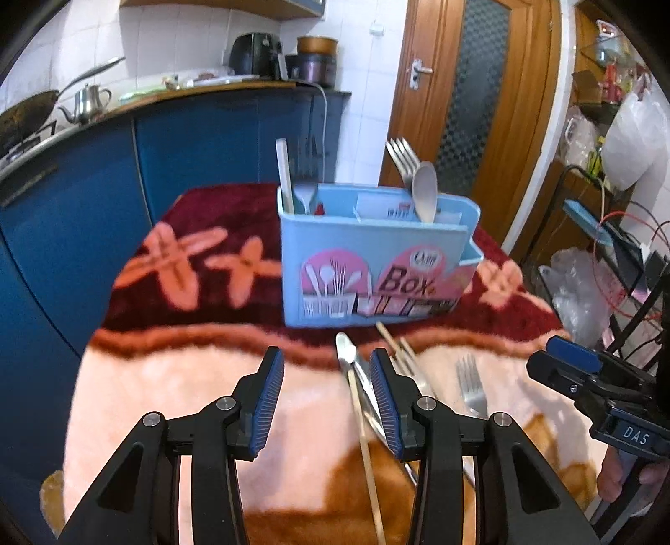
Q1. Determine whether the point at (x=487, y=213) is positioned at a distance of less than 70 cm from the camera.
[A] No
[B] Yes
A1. A

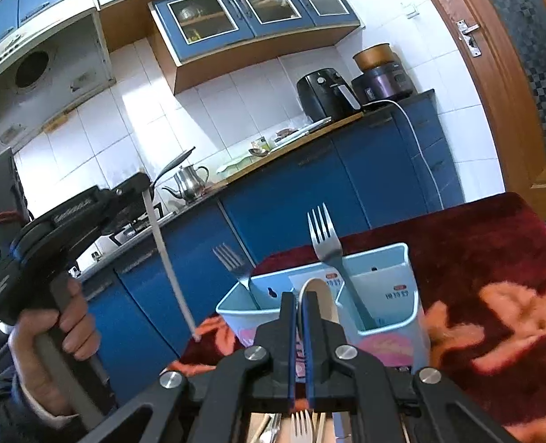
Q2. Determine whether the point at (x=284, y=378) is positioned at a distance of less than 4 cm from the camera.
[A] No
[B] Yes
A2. A

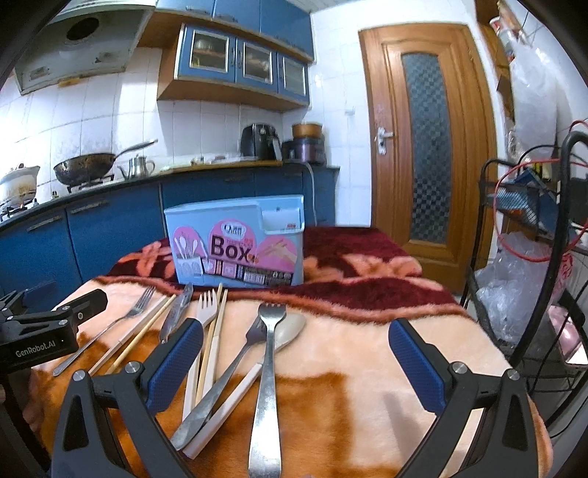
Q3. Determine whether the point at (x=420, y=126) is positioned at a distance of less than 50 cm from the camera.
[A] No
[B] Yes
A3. A

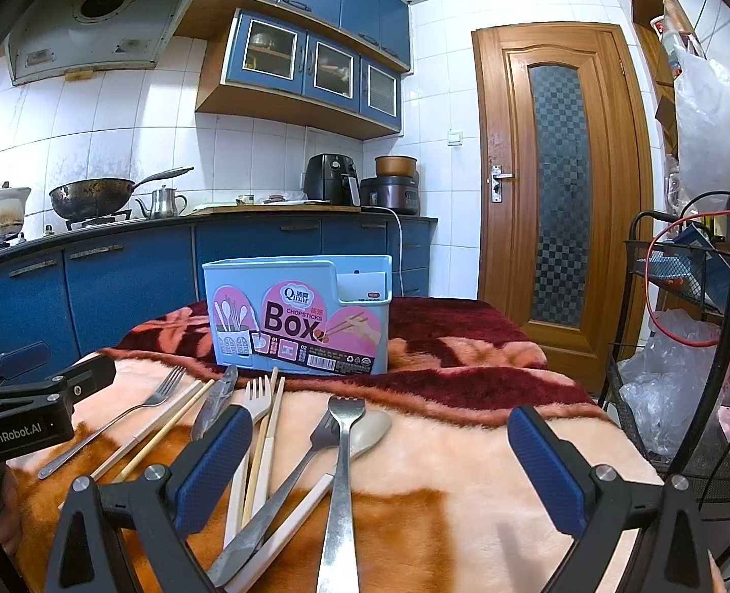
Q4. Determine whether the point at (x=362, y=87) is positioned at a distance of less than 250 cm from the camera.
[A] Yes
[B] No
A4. A

